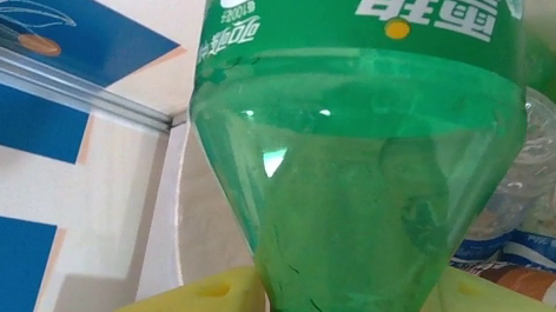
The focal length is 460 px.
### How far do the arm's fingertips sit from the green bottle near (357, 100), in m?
0.05 meters

